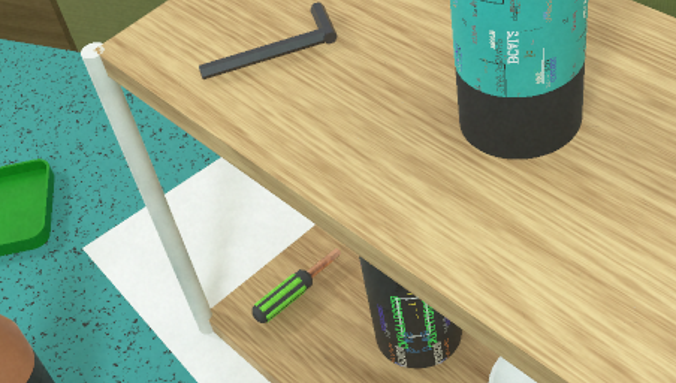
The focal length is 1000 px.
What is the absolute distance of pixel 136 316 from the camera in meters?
0.83

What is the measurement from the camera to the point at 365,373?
74.3 cm

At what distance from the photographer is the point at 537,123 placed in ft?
1.55

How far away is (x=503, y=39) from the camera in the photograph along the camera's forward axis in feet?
1.44

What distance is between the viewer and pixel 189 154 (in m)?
0.96

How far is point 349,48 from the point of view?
56.9 cm

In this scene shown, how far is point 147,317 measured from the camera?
0.83 metres

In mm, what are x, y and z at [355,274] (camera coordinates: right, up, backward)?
(14, -67, -810)

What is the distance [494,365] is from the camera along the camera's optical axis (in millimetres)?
709

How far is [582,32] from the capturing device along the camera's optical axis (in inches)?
17.88
